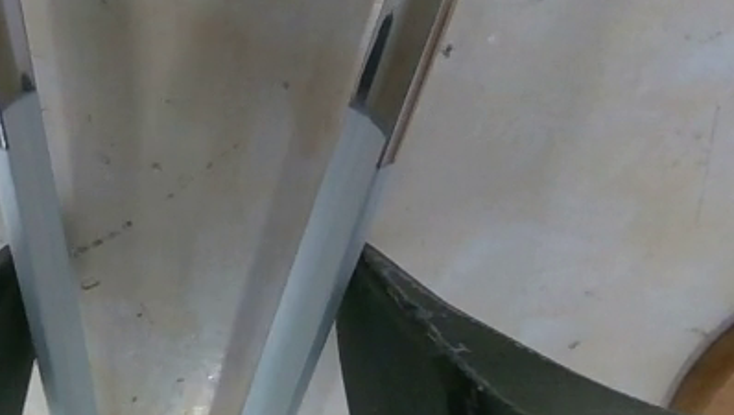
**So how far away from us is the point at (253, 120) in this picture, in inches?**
5.4 in

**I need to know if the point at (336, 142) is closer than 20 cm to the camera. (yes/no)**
yes

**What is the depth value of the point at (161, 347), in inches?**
6.2 in

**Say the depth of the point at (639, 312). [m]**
0.176 m

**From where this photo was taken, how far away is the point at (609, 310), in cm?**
17.5 cm

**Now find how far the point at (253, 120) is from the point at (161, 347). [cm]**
5.2 cm

